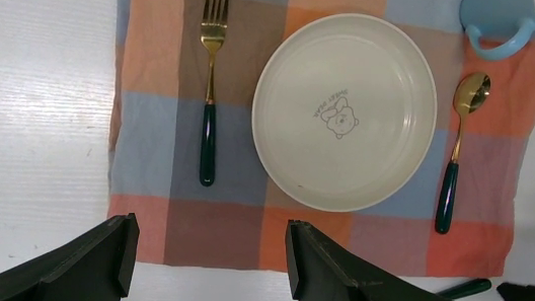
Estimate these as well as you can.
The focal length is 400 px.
What's the depth of the mug at pixel (x=505, y=7) in this frame? Round it. Say it as you would aloud.
Fourteen inches

Would a 16 inches advance of the TCP along its approach vector fall short of the plate at pixel (x=345, y=105)?
Nope

depth of the fork at pixel (x=217, y=2)
Round it. Say it as you would aloud.
Fifteen inches

do i go right to grab the plate at pixel (x=345, y=105)?
Yep

Which direction and how far sideways to align the fingertips with the mug at pixel (x=505, y=7)? Round it. Say it as you would aloud.
Ten inches to the right

Gripper aimed at the fork at pixel (x=217, y=2), within 0.9 inches?
Nope

